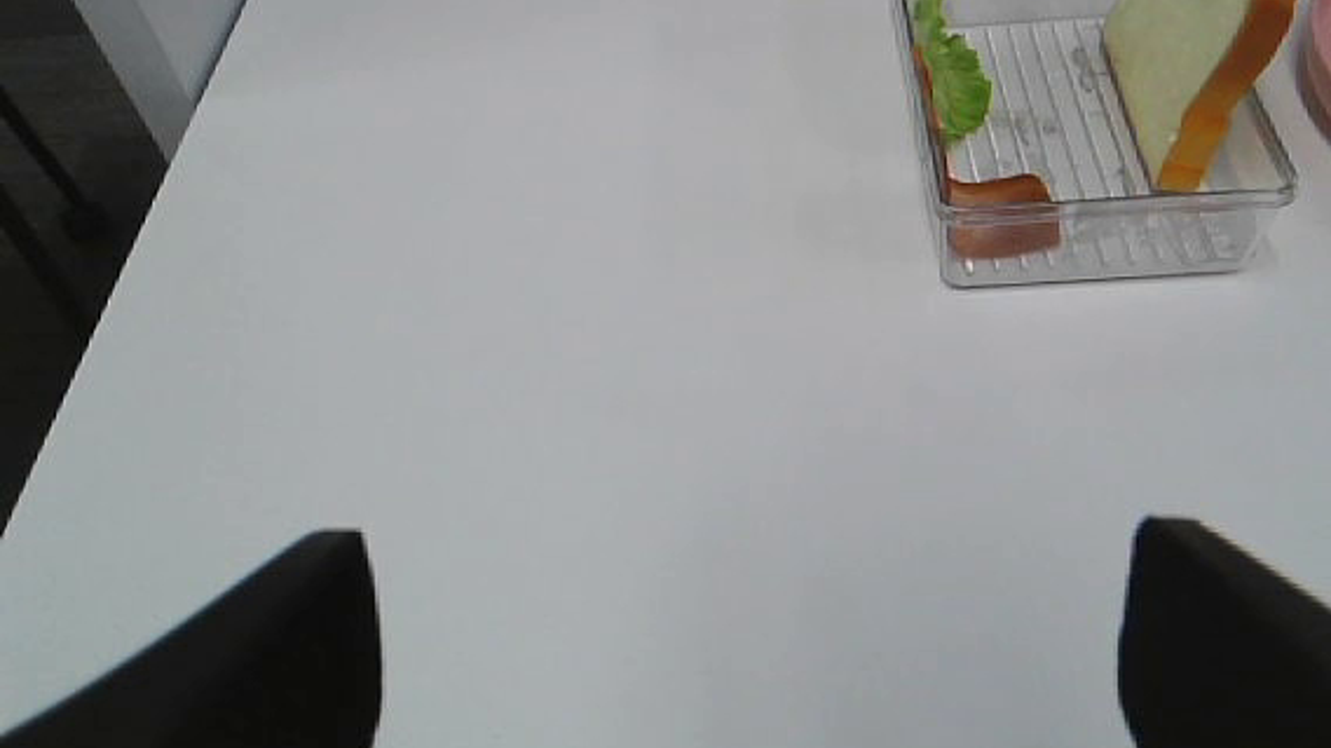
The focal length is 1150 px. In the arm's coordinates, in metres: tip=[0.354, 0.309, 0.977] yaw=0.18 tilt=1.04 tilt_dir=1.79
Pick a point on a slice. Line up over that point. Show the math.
Slice: pixel (1200, 17)
Where the gripper would land: below the picture
Offset right in the picture ~ 0.175 m
Offset up in the picture ~ 0.329 m
Picture right, in the arm's axes = (cos(yaw), sin(yaw)) = (cos(0.18), sin(0.18)) = (0.984, 0.179)
Picture up, in the arm's axes = (-sin(yaw), cos(yaw)) = (-0.179, 0.984)
Move = offset right * picture right + offset up * picture up = 0.175 * (0.984, 0.179) + 0.329 * (-0.179, 0.984) = (0.113, 0.355) m
Goal = tip + move = (0.354, 0.309) + (0.113, 0.355) = (0.467, 0.664) m
Distance to move = sqrt(0.113**2 + 0.355**2) = 0.373 m
Lined up to begin with (within 0.02 m)? 0.373 >= 0.02, so no
